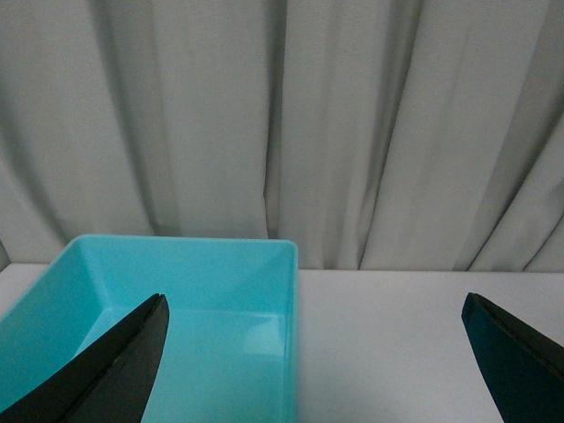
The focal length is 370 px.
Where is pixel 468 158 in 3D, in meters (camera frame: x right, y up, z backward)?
(0.202, 0.057, -0.399)

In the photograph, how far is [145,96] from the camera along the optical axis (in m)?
0.380

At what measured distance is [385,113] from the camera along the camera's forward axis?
398 millimetres

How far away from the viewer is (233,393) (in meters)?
0.346

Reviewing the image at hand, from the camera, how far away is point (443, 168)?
40.5cm

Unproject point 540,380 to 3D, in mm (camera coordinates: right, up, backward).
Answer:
(53, -35, -75)

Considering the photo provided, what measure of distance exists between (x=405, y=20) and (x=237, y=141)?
19.9 centimetres

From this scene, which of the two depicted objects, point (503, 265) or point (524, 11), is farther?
point (503, 265)

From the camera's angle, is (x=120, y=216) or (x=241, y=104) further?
(x=120, y=216)

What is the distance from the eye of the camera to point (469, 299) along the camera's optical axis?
100 mm

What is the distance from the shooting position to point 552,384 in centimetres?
7.2

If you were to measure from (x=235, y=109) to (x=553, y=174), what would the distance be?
1.185 feet

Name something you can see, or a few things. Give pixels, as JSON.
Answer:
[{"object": "bin", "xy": [181, 243]}]

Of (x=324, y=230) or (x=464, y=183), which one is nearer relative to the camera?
(x=464, y=183)

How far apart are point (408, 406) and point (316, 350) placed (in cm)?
10.3

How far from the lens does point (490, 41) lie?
1.091 feet

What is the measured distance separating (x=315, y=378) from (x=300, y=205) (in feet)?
0.626

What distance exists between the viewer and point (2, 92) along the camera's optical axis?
378 mm
